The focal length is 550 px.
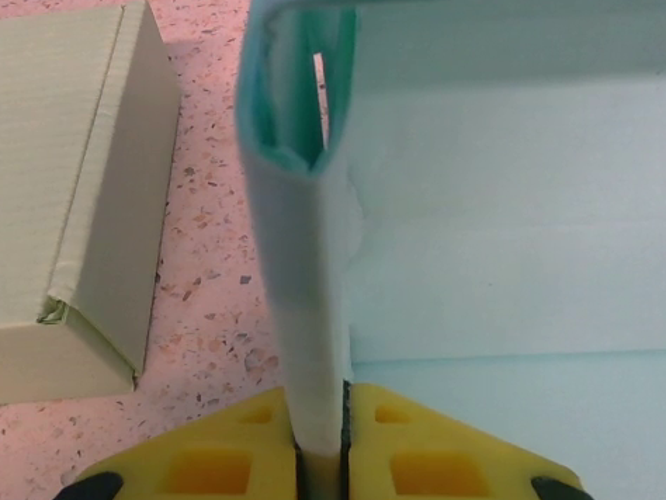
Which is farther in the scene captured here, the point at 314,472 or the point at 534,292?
the point at 534,292

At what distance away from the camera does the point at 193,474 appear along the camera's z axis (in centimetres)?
7.2

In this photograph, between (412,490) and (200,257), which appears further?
(200,257)

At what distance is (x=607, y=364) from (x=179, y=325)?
0.347 ft

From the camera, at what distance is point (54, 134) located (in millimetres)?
128

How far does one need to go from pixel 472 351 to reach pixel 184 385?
0.229ft

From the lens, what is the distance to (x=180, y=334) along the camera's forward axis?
0.467 feet

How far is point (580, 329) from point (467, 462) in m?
0.069

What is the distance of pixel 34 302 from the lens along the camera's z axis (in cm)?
10.4

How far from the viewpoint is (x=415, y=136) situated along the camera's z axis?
91mm

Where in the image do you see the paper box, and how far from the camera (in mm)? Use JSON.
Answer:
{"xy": [543, 232], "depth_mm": 105}

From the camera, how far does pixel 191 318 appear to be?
14.4 centimetres

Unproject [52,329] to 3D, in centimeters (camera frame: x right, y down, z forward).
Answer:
(-5.4, 1.5, 10.4)

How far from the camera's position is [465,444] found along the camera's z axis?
0.235ft

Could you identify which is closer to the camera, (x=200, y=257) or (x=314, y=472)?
(x=314, y=472)

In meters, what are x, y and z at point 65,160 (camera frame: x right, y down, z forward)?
(-0.062, -0.021, 0.123)

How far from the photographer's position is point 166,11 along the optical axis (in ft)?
0.721
